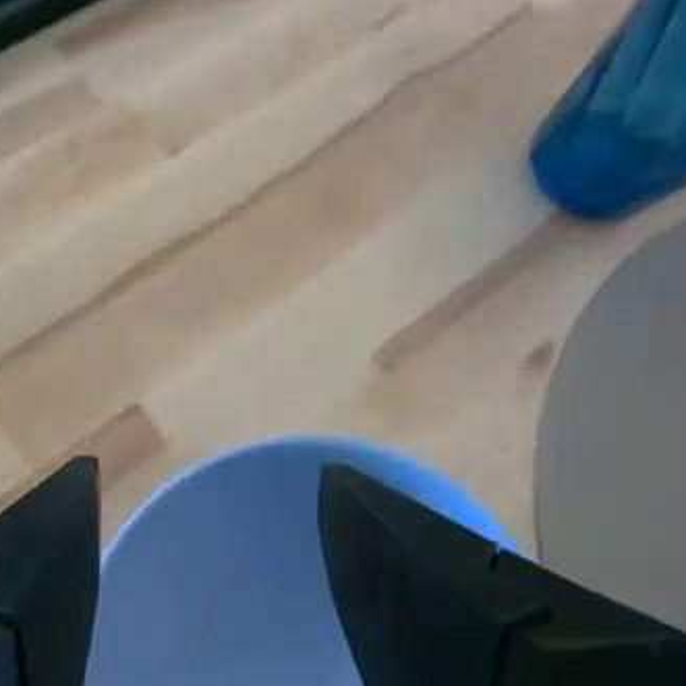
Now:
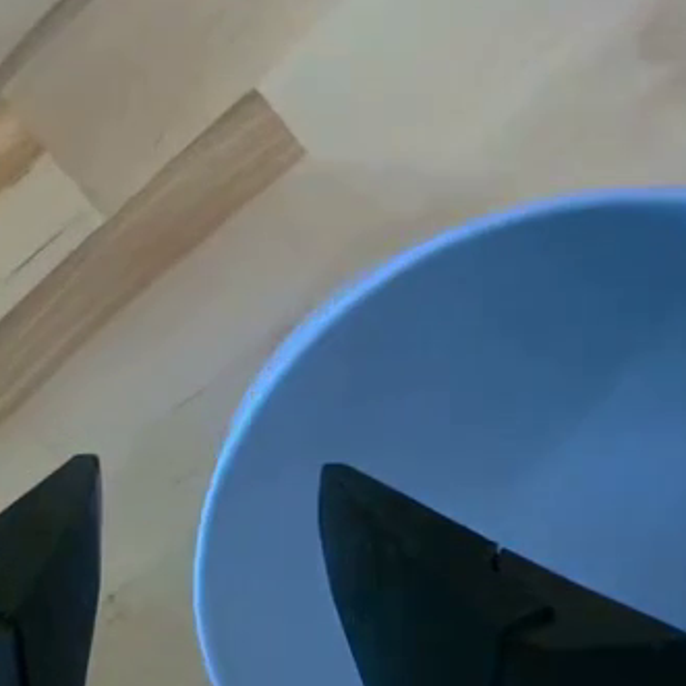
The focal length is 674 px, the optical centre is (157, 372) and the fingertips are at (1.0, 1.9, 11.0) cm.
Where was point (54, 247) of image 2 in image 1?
out of view
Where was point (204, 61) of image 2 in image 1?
[109, 382]
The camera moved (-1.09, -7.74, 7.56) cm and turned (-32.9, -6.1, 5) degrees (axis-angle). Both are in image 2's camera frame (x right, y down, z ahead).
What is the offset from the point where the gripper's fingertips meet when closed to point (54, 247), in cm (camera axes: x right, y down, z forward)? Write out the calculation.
Same point in image 1: out of view, so can't triangulate
Estimated depth ≈ 21.9 cm
Right of the camera = (x - centre x) * depth / focal length = (54 - 157) * 21.9 / 674 = -3.3 cm
Down from the camera = (y - centre y) * depth / focal length = (247 - 372) * 21.9 / 674 = -4.1 cm
From the fingertips = (right, down, depth) - fingertips = (-3.3, -4.1, 21.9) - (1.0, 1.9, 11.0) = (-4.3, -6.0, 10.9) cm
Is that point where the fingertips would close? no
